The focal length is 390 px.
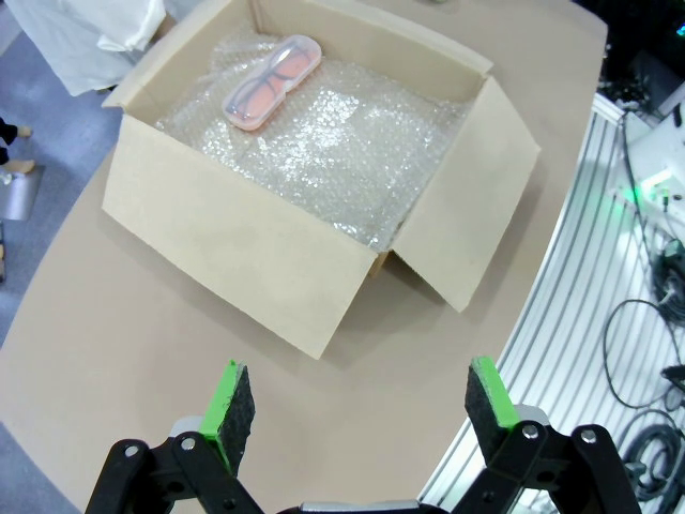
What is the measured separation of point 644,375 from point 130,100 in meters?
0.928

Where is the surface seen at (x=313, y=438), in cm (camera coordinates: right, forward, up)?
(-3.2, 39.8, -19.3)

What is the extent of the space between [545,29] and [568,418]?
2.238 feet

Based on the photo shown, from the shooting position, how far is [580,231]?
61.7 cm

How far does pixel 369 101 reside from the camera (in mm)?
483

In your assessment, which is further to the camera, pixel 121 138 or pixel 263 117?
pixel 263 117

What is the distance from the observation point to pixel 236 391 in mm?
121

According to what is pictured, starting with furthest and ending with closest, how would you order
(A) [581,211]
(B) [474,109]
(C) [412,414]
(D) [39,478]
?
(D) [39,478], (A) [581,211], (C) [412,414], (B) [474,109]

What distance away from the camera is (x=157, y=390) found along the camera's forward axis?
1.344 ft

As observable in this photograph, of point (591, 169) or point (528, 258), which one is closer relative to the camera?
point (528, 258)

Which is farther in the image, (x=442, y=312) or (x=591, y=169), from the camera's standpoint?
(x=591, y=169)

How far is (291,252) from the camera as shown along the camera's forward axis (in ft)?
1.190

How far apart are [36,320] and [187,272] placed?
273mm

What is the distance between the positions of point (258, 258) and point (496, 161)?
274 mm

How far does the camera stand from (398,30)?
1.359ft

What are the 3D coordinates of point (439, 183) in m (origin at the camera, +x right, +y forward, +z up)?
(0.091, 0.351, 0.074)

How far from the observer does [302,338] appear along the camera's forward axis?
386 mm

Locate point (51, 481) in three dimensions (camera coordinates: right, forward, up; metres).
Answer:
(-0.411, 0.372, -0.309)

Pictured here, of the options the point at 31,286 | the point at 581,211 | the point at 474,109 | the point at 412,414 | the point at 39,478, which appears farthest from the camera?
the point at 39,478

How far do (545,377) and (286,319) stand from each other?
44.1 cm

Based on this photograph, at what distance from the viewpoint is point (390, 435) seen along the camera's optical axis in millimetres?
398

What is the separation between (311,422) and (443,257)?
22.6cm

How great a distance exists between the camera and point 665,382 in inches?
21.20
